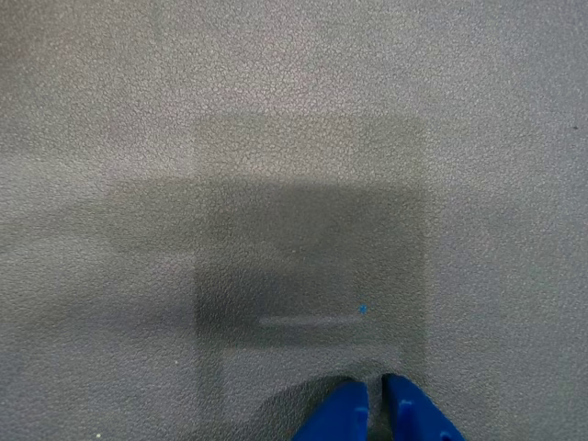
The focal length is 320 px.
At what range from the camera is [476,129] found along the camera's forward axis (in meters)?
0.100

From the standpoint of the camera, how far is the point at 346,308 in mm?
98

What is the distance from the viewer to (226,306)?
0.096 metres

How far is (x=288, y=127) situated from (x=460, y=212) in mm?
60

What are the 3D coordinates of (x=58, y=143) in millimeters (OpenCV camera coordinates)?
(-69, -24, 94)

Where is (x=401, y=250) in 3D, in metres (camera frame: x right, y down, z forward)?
(0.034, 0.008, 0.099)

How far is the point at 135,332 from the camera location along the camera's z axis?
0.313 ft

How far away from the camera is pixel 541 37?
101mm

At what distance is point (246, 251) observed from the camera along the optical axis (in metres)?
0.097

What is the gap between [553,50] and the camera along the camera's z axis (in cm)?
10.1

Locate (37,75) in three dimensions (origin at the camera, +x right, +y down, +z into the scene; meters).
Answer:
(-0.076, -0.044, 0.094)

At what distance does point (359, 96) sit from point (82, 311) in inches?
4.14

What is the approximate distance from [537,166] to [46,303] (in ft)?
0.512

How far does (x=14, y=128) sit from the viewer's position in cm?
9.3

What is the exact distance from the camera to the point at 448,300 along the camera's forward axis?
0.329 feet

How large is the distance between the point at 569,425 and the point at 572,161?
88 millimetres

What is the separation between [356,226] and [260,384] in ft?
0.184
